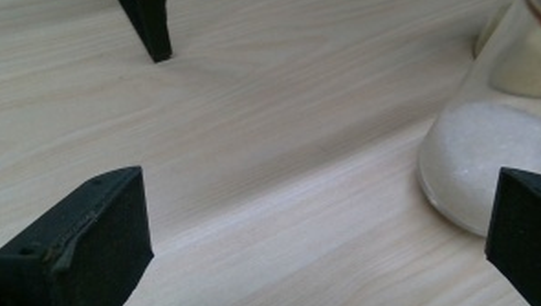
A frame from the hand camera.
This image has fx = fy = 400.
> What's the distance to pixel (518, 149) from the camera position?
13.8 centimeters from the camera.
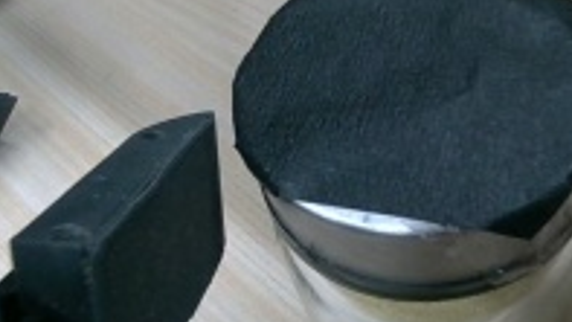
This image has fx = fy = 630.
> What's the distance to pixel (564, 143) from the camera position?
7.5 centimeters from the camera.
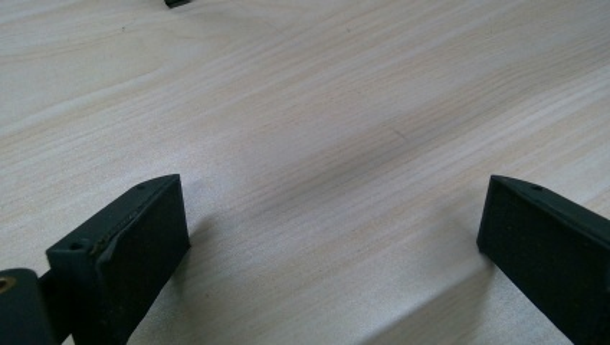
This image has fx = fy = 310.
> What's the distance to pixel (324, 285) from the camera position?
9.3 centimeters from the camera.
